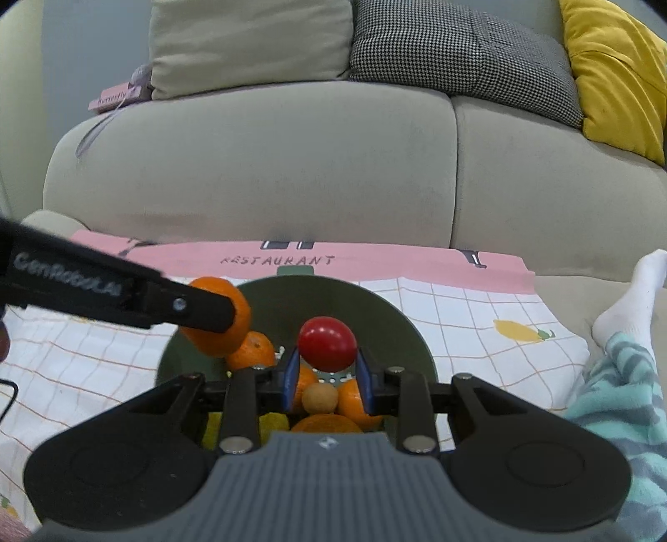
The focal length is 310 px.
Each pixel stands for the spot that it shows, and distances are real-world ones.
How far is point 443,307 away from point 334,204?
0.775 ft

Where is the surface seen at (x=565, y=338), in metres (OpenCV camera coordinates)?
(0.277, 0.067, 0.283)

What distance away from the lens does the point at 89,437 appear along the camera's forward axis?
4.8cm

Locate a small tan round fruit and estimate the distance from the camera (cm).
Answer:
(319,398), 21.9 cm

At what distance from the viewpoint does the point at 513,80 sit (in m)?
0.40

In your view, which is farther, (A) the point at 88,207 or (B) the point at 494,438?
(A) the point at 88,207

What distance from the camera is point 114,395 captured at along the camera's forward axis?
243 mm

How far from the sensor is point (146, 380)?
0.868 feet

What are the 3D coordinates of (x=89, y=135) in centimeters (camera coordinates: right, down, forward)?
(-54.5, -33.1, 49.2)

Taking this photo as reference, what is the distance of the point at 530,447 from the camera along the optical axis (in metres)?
0.05

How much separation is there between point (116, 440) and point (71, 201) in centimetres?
76.8

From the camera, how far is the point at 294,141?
1.530ft

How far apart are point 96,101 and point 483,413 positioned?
0.93m

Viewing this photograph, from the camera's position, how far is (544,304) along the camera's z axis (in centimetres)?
36.9

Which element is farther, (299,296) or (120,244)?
(120,244)

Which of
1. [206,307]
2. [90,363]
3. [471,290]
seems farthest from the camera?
[471,290]

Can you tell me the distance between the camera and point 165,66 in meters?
0.46

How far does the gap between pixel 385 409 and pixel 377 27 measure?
0.61m
